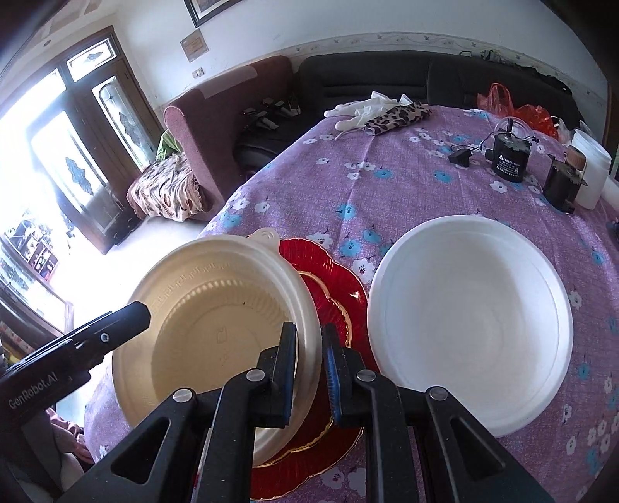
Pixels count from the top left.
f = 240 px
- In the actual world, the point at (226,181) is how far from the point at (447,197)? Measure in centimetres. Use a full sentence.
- In the real scene, the point at (226,181) and the point at (447,197) are separated by 126 centimeters, point to point.
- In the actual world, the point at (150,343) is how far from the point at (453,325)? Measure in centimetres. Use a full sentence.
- In the real scene, the point at (150,343) and the point at (453,325) are separated by 23 centimeters, point to point.
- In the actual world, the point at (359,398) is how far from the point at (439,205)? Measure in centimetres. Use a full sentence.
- In the real scene, the point at (359,398) and the point at (439,205) are separated by 24 centimeters, point to point.
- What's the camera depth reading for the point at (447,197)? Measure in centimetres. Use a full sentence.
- From the lens, the point at (447,197) is about 24 centimeters away.
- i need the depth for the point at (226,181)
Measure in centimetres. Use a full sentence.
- Seen from the camera, the point at (226,181) lies at a depth of 125 centimeters.
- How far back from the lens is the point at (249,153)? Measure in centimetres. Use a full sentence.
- The point at (249,153) lies at roughly 116 centimeters from the camera.
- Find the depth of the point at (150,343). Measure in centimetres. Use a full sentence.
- The distance between the lens and the point at (150,343) is 14 centimeters.
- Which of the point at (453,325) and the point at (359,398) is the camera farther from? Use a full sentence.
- Comparing how far the point at (453,325) and the point at (359,398) are from the camera, the farther is the point at (453,325).
